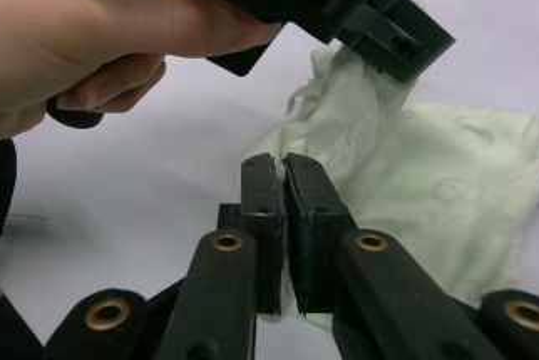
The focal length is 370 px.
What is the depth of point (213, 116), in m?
0.23
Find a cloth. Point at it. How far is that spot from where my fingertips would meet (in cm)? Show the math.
Where the fingertips would meet: pixel (275, 179), depth ≈ 11.2 cm
Cloth: pixel (441, 169), depth ≈ 15.8 cm
Ahead = object depth - fingertip depth = 15.8 - 11.2 = 4.6 cm
Right of the fingertips ≈ 7.6 cm
Down from the fingertips ≈ -0.2 cm
Distance = √(ahead² + right² + down²) = √(4.6² + 7.6² + (-0.2)²) = 8.9 cm
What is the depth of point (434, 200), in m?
0.15
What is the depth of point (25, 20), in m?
0.08
